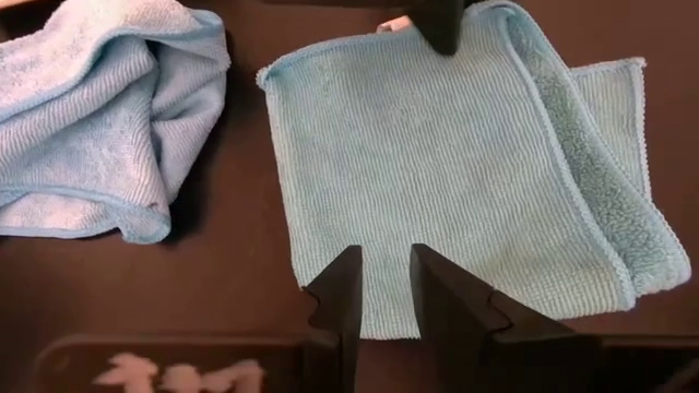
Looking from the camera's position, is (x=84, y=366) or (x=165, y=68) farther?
(x=165, y=68)

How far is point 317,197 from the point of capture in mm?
183

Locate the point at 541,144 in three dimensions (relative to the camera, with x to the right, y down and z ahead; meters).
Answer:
(0.090, -0.026, 0.166)

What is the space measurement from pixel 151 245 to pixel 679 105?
28.9 centimetres

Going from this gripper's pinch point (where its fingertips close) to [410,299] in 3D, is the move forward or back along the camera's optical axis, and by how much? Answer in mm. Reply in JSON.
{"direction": "forward", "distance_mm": 56}

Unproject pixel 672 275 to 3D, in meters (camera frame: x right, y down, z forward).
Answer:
(0.131, 0.031, 0.142)

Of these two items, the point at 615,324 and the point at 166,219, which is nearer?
the point at 615,324

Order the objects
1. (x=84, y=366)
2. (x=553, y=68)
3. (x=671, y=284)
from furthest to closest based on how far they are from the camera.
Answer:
(x=553, y=68) > (x=671, y=284) > (x=84, y=366)

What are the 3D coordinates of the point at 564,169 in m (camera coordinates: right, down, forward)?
(0.098, -0.014, 0.161)

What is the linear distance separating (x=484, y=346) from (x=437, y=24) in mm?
156

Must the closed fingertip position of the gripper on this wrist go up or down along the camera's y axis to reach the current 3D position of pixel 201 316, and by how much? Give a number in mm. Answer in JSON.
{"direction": "down", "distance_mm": 45}

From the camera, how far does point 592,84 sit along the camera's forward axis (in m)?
0.176

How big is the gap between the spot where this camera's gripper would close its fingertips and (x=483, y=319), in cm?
5.0

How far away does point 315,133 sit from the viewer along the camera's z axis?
0.193 m

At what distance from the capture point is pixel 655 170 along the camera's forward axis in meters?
0.165

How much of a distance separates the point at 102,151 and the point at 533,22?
24.3 cm

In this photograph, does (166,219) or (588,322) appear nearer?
(588,322)

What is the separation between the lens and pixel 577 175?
0.163m

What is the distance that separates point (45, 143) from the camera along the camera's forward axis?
197mm

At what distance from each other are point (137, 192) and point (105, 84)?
0.189 ft

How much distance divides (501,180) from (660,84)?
9.4 cm

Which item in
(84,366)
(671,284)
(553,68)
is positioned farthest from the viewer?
(553,68)

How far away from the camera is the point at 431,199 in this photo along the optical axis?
0.573ft

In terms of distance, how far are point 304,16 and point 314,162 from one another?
10.3 centimetres

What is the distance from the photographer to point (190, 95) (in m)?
0.203

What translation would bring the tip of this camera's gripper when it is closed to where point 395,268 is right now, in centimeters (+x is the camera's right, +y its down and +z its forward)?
(1.1, 1.5, 6.1)

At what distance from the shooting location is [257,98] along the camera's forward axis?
8.51 inches
